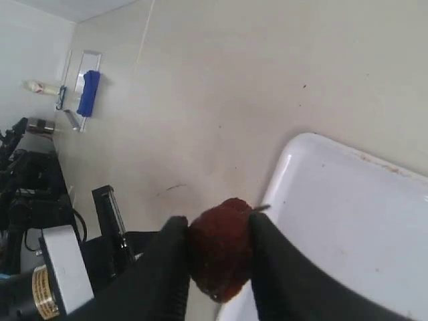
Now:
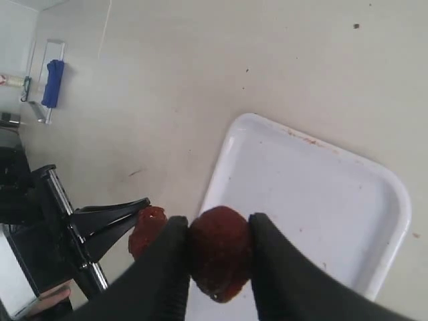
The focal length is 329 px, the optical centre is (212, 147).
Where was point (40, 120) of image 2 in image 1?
[75, 129]
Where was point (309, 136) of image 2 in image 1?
[389, 162]
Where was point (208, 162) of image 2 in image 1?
[258, 183]
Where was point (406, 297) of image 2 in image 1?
out of view
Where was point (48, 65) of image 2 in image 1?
[84, 75]
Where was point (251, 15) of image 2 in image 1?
[311, 26]
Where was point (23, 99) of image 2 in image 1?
[58, 108]
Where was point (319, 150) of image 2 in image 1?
[402, 180]
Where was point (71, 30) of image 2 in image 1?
[109, 41]
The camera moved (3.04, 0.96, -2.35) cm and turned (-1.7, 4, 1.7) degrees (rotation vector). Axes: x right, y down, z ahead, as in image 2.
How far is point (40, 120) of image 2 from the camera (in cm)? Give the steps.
Same point in image 1: (75, 129)
Lens distortion: small
Corrected for the turn = (75, 129) rotated by (1.7, -4, -1.7) degrees = (46, 123)
Parallax in x = 46 - 40 = 6 px, too small to triangulate
Depth ≈ 120.4 cm
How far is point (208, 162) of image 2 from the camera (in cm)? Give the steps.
Same point in image 1: (258, 183)
Lens distortion: small
Corrected for the turn = (258, 183) rotated by (1.7, -4, -1.7) degrees = (236, 172)
Parallax in x = 236 - 208 = 28 px
Pixels from centre = 236 - 212 = 24 px
Depth = (focal length * move right - pixels from centre * move ahead) / parallax = (329 * 3.04 - 24 * (-2.35)) / 28 = (1000.16 - (-56.4)) / 28 = 1056.56 / 28 = 37.7 cm
